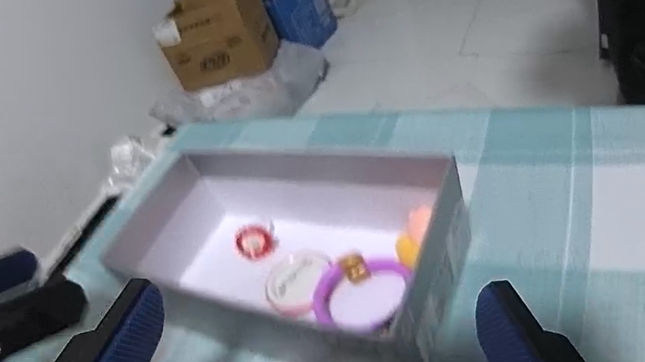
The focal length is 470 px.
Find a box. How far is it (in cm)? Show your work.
Pixel: (215, 38)
Edges: (167, 58), (267, 15)
Size in pixels = √((267 − 167)² + (58 − 15)²) = 109 px
Physical size ≈ 28.8 cm
Depth = focal length × physical size / size in pixels = 470 × 28.8 / 109 = 124.2 cm
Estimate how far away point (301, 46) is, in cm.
130.7
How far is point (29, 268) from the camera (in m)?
0.189
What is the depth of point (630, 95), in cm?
42.1
